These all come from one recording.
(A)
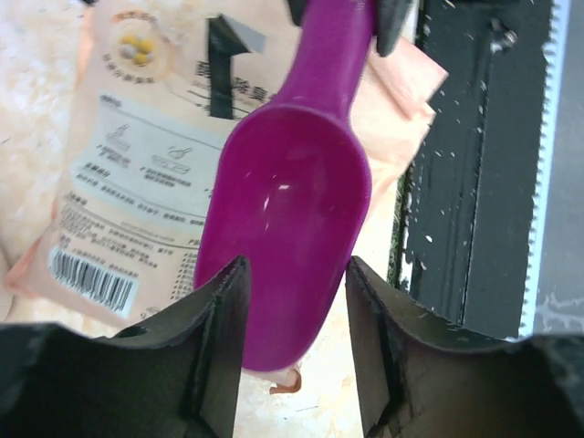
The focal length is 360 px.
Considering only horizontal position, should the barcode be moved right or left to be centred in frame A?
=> right
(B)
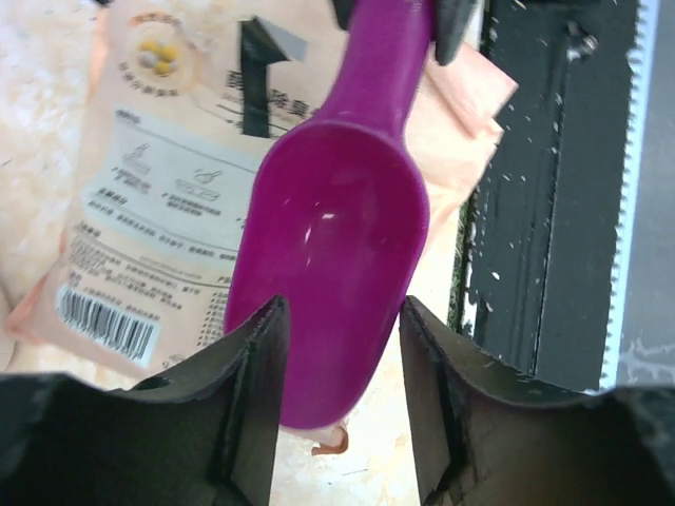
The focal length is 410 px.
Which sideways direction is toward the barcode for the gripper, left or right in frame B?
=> left
